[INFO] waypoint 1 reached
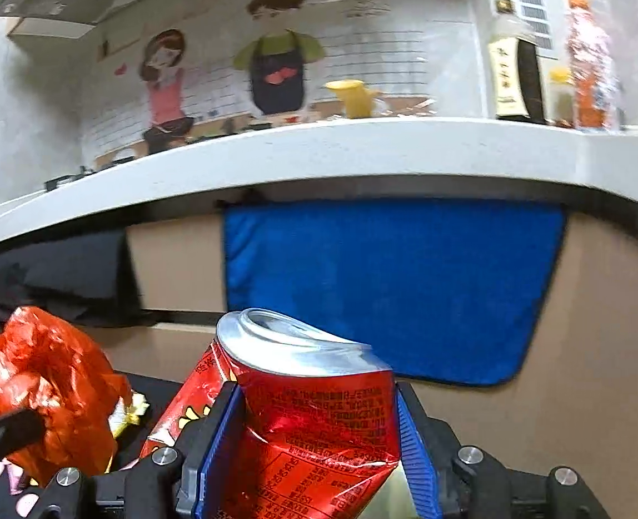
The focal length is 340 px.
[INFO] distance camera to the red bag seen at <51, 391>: 11.8 cm
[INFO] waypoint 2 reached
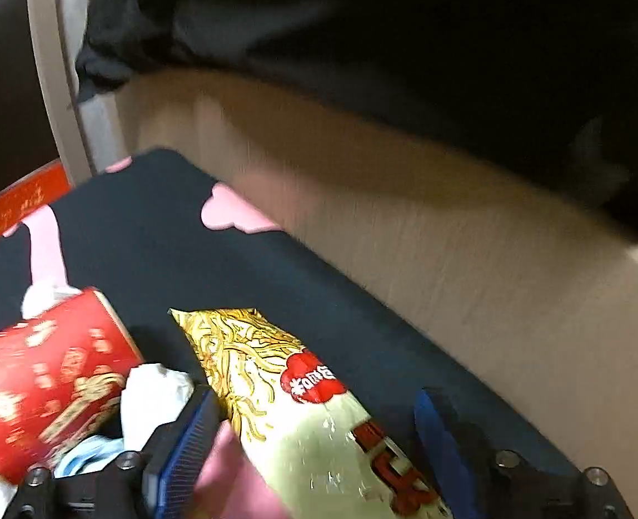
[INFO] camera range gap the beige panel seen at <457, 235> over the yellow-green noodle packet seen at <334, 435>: 3.7 cm
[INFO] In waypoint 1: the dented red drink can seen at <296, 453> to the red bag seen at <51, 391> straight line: 12.6 cm
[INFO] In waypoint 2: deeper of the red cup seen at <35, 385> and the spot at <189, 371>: the spot at <189, 371>
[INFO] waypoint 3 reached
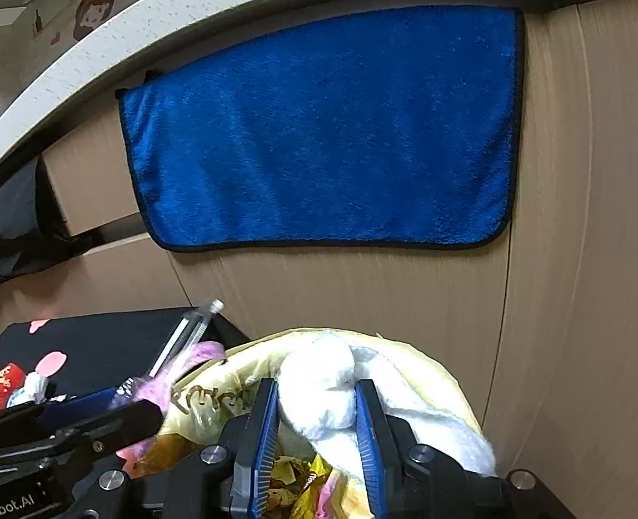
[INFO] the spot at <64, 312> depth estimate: 46.0 cm
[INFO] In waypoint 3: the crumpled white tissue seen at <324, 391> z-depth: 11.1 cm
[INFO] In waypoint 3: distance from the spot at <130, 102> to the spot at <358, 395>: 33.6 cm
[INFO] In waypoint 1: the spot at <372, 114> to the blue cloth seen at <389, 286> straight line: 25.4 cm
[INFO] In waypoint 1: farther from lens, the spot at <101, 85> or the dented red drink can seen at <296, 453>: the spot at <101, 85>
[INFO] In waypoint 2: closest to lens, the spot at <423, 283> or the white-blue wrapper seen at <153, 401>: the white-blue wrapper seen at <153, 401>
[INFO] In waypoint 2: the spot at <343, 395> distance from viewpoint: 11.3 cm
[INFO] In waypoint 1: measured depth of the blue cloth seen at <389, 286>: 35.8 cm
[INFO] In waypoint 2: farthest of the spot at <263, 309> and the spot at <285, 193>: the spot at <285, 193>
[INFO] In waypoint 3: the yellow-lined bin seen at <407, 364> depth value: 23.3 cm
